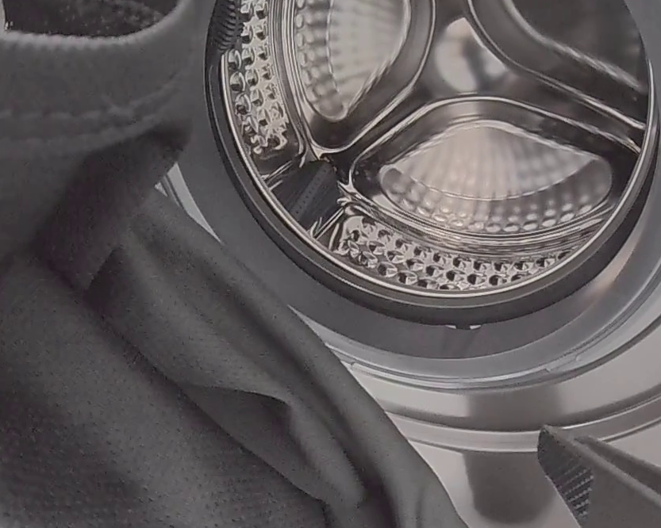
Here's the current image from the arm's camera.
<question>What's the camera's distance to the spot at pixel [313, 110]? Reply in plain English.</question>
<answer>Somewhere near 55.1 centimetres.</answer>
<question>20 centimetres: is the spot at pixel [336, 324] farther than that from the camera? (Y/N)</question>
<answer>Y</answer>
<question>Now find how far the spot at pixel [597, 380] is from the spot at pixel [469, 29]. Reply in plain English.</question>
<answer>Straight line: 35.4 centimetres.</answer>
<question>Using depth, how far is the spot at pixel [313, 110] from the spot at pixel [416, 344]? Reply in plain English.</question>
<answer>Around 38.6 centimetres.</answer>
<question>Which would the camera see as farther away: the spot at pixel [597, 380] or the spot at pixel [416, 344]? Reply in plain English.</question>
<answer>The spot at pixel [416, 344] is farther.</answer>
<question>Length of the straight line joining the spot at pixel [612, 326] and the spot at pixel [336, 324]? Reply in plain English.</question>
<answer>Estimated: 19.2 centimetres.</answer>
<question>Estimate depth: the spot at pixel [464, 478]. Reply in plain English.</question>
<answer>Approximately 32.8 centimetres.</answer>
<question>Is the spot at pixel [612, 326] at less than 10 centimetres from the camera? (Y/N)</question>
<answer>N</answer>
